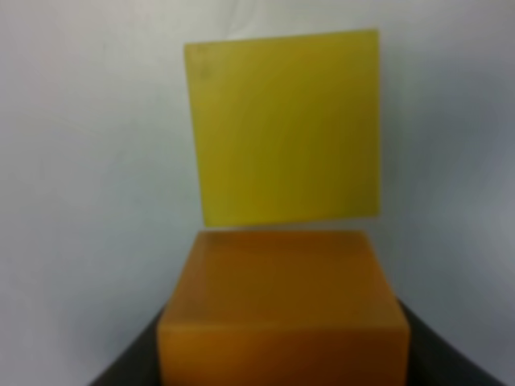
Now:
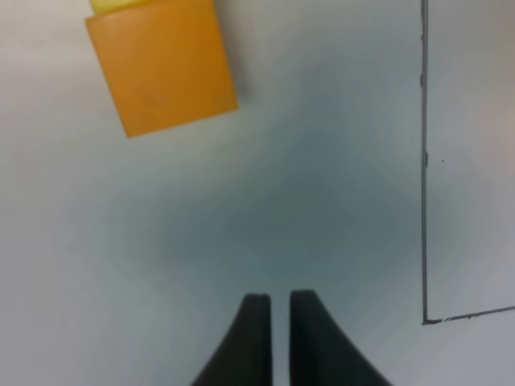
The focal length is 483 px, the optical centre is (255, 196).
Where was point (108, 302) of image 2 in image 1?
out of view
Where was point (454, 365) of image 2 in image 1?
out of view
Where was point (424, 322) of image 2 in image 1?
out of view
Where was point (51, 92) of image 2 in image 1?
[146, 255]
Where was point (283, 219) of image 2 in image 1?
out of view
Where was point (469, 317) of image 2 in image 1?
out of view
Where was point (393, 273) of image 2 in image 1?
out of view
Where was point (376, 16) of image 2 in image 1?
out of view
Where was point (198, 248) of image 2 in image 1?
out of view
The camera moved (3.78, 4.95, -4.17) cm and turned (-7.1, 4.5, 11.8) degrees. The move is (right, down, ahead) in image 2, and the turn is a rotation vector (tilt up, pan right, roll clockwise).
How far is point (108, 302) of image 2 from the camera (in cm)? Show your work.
Match in image 1: out of view, so can't triangulate
Estimated depth ≈ 23.3 cm
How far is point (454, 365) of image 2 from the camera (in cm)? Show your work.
Match in image 1: out of view, so can't triangulate
Estimated depth ≈ 26.9 cm
